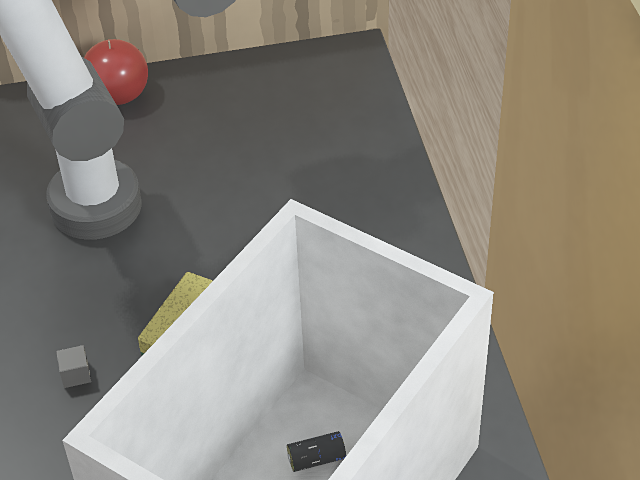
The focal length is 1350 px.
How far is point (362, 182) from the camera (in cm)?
149.9
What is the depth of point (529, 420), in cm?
198.5
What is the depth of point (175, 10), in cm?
160.4
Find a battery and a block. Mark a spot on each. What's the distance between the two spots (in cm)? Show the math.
Battery: at (316, 451), depth ≈ 122.5 cm
Block: at (73, 366), depth ≈ 129.9 cm
Offset in the image plane ≈ 24.5 cm
Depth offset = 129.9 - 122.5 = 7.4 cm
Distance = √(offset in the image plane² + depth offset²) = √(24.5² + 7.4²) = 25.6 cm
